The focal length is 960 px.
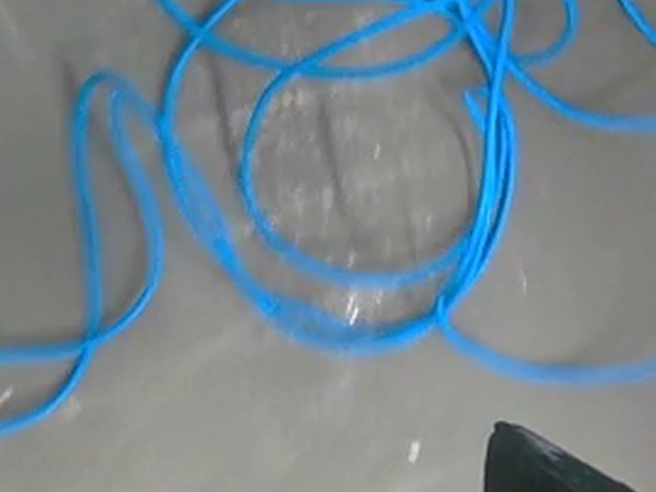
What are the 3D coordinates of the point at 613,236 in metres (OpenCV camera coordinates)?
(0.076, -0.002, 0.271)

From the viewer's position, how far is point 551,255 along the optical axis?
0.266m

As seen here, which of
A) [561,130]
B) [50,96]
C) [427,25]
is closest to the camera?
[50,96]

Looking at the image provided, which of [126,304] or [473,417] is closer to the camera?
[126,304]

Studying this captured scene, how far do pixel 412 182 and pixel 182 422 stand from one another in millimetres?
83

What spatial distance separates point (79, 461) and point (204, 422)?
0.033 metres

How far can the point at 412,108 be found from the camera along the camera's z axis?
0.790ft

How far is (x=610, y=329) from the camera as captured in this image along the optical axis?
0.913 ft

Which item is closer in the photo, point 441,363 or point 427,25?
point 427,25

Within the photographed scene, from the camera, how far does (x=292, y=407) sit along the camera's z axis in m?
0.248

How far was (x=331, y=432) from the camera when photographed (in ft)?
0.833

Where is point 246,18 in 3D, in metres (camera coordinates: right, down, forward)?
(-0.019, -0.051, 0.221)

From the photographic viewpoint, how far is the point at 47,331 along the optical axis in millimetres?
220

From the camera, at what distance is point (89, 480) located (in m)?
0.232

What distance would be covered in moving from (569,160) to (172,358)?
0.115 metres

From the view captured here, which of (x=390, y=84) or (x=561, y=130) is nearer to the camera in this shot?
(x=390, y=84)

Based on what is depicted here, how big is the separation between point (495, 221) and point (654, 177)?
4.8cm

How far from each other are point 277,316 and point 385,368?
35mm

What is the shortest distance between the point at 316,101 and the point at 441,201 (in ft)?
0.141

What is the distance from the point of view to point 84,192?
0.215 metres

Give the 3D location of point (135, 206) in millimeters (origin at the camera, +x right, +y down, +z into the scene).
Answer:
(-45, -9, 221)

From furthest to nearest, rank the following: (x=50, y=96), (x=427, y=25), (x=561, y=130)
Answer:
(x=561, y=130) > (x=427, y=25) > (x=50, y=96)

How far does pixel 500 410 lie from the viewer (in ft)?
0.891
